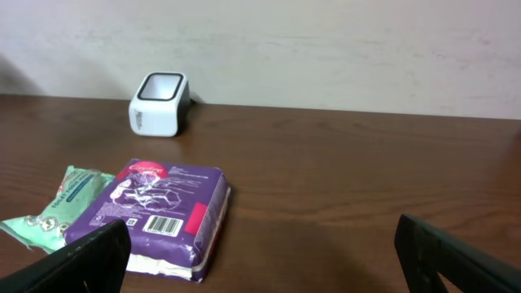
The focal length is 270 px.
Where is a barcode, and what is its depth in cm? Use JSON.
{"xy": [161, 225], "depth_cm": 23.4}
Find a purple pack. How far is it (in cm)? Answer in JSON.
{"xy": [167, 198], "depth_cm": 26.2}
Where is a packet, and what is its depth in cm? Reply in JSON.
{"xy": [37, 230], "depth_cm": 25.2}
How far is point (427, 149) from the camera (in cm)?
44.9
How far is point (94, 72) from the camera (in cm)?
58.9
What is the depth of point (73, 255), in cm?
7.0
